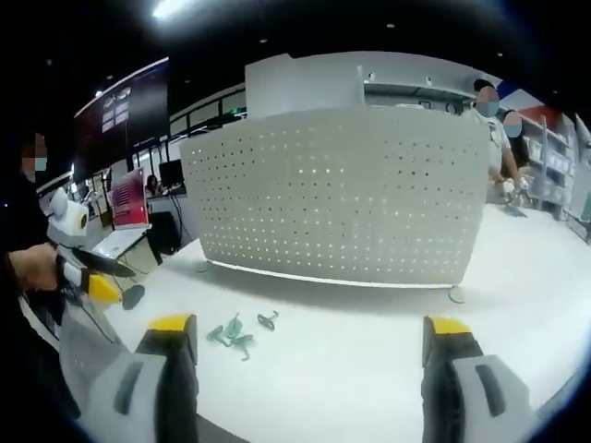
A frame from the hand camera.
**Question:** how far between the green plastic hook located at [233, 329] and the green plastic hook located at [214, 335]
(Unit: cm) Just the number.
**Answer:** 4.2

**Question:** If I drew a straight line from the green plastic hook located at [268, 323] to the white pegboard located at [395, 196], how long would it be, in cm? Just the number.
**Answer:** 33.2

